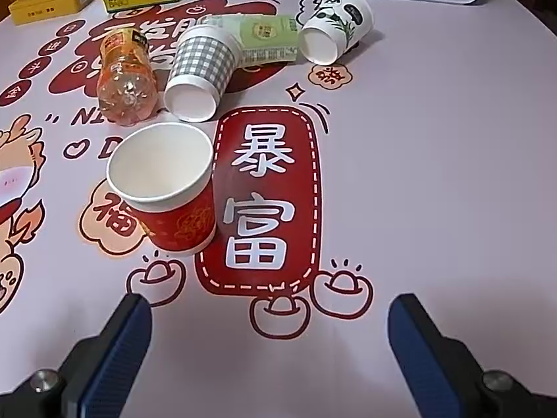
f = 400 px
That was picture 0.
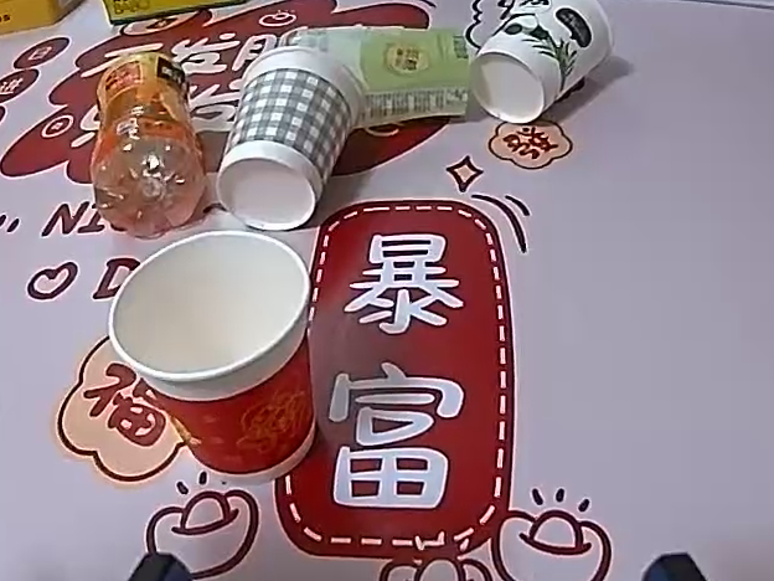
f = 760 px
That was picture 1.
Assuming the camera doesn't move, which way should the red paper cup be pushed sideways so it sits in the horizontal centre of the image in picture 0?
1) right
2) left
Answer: 1
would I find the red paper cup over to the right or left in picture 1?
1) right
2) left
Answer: 2
